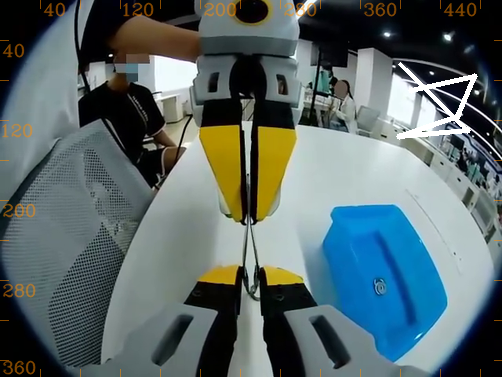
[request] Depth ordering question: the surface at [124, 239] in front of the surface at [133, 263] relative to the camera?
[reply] no
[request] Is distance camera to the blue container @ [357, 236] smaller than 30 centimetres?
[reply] yes
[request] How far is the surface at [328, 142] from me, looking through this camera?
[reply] 49.8 centimetres
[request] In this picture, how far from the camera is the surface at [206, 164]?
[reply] 32.8 centimetres
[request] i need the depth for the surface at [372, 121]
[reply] 172.3 centimetres
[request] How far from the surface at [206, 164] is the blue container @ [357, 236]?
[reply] 29.8 centimetres
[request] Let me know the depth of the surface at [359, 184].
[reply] 30.1 centimetres
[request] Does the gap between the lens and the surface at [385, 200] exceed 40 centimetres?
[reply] no
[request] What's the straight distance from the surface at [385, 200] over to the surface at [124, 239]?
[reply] 46.9 centimetres
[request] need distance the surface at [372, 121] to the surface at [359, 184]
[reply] 225.1 centimetres
